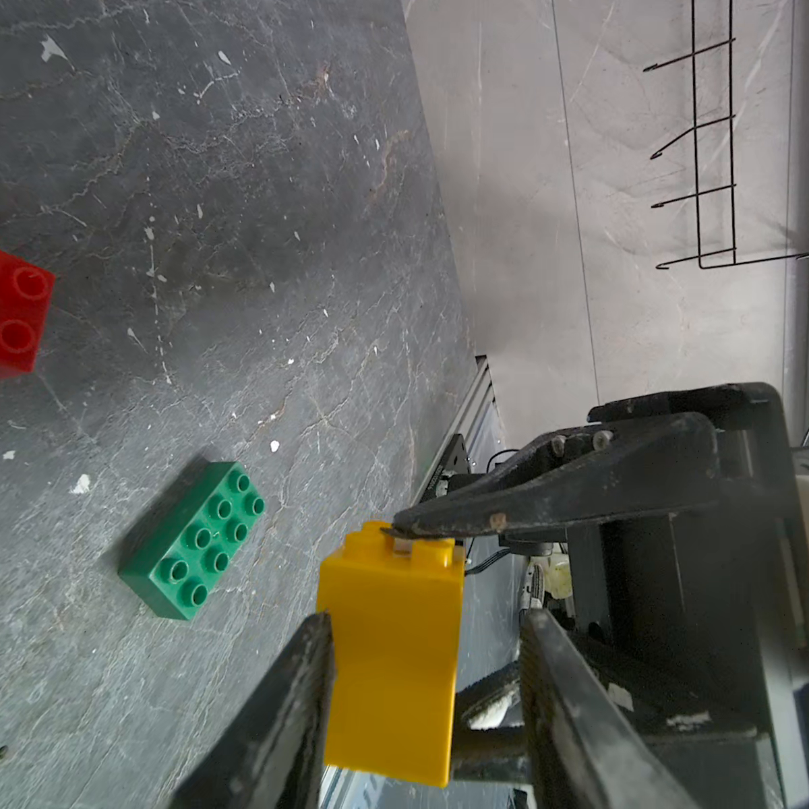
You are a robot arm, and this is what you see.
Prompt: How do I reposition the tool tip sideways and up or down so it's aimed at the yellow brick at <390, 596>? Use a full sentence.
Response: Pointing the fingers straight at the yellow brick at <390, 596> calls for a shift of 8 millimetres to the left and 6 millimetres up.

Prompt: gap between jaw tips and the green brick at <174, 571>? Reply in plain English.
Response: Straight-line range from the fingertips to the green brick at <174, 571>: 150 millimetres.

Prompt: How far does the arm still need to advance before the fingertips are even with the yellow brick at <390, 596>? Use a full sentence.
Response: The axial distance from the jaws to the yellow brick at <390, 596> is 6 millimetres.

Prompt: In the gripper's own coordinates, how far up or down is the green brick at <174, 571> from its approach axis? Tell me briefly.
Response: It's 67 millimetres down.

